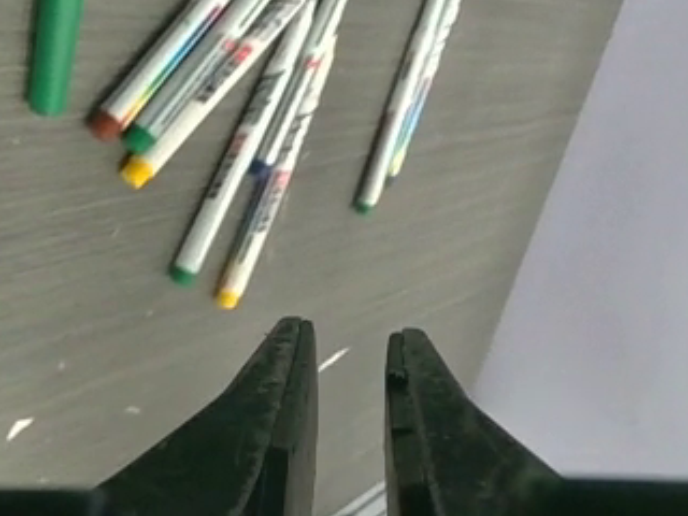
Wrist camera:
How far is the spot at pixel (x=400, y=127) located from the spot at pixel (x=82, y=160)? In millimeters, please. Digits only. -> 199
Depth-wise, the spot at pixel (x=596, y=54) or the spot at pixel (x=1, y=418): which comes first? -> spot at pixel (x=1, y=418)
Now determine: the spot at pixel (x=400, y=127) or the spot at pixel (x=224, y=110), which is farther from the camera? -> spot at pixel (x=400, y=127)
